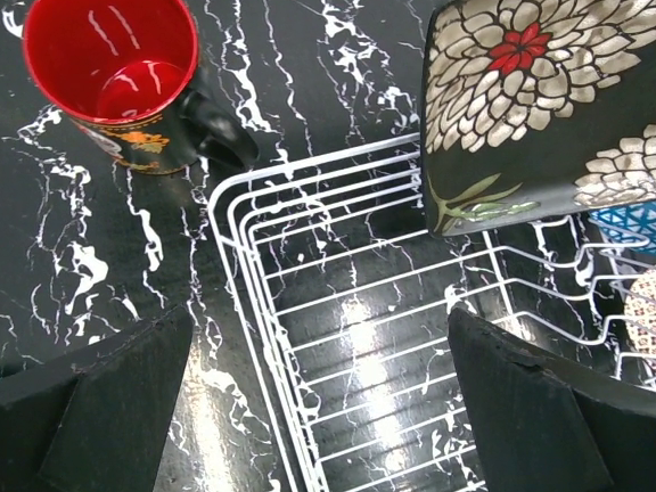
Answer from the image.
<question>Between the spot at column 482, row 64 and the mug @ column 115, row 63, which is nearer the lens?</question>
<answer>The nearer one is the spot at column 482, row 64.</answer>
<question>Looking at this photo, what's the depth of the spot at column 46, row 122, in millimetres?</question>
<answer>It's roughly 372 mm from the lens.</answer>
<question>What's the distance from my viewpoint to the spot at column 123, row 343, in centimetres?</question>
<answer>Its depth is about 10.2 cm.</answer>
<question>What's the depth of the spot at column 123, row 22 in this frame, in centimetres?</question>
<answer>Looks like 32.1 cm.</answer>
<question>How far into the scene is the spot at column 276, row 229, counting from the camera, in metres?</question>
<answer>I'd estimate 0.384 m.</answer>
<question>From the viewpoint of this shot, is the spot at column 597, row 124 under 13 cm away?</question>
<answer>No.</answer>
